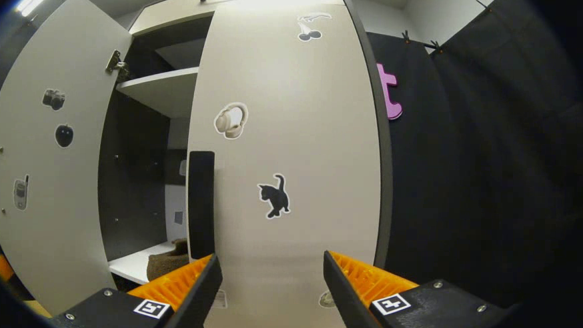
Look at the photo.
> what is distance of the surface at (275, 315) to the camera
[centimeters] A rough figure will do. Just the number.
23
> what is distance of the surface at (413, 267) to the camera
[centimeters] A rough figure will do. Just the number.
59
> what is distance of the surface at (410, 91) to the camera
[centimeters] A rough figure will do. Just the number.
70
> what is distance of the surface at (336, 116) to the camera
[centimeters] A rough figure will do. Just the number.
26
> what is distance of the surface at (338, 157) to the camera
[centimeters] A rough figure will do. Just the number.
25
> what is distance of the surface at (365, 177) to the camera
[centimeters] A rough figure will do. Just the number.
25
